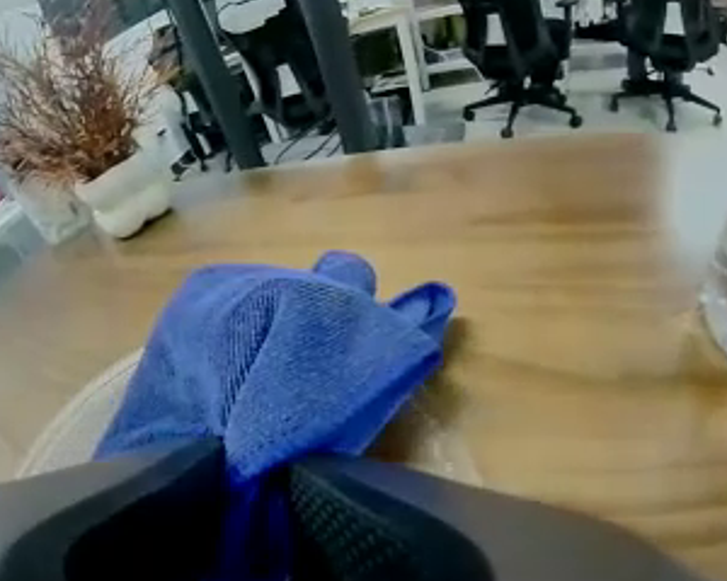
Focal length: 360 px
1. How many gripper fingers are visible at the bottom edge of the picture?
Two gripper fingers.
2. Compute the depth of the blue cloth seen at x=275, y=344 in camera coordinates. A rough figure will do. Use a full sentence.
Along the camera's viewing axis, the blue cloth seen at x=275, y=344 is 11 centimeters out.
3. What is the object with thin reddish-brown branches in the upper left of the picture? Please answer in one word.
Plant
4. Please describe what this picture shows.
A dark gripper holds a blue cloth over a wooden table, with a potted plant to the left and office chairs in the background.
